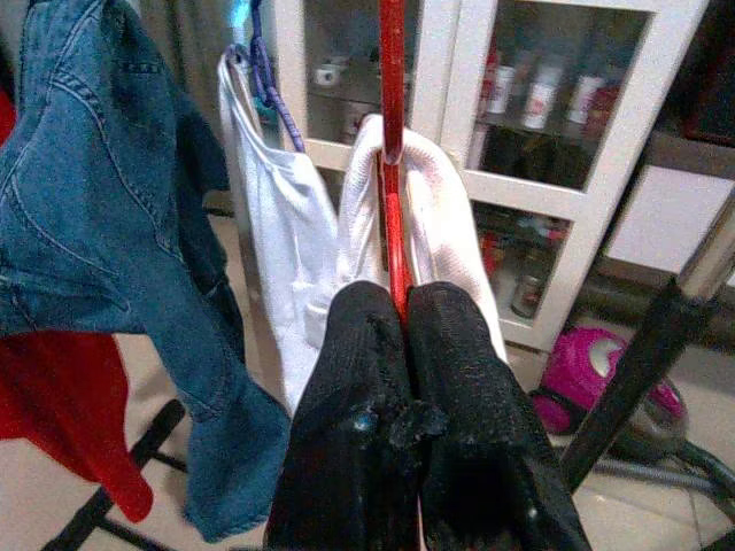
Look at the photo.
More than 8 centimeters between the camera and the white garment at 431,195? Yes.
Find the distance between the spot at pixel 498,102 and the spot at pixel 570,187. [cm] The distance is about 22.7 centimeters.
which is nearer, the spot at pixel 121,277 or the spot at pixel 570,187 Going with the spot at pixel 121,277.
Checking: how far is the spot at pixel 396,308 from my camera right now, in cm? Depth: 10.0 centimeters.
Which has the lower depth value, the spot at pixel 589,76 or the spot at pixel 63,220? The nearer one is the spot at pixel 63,220.
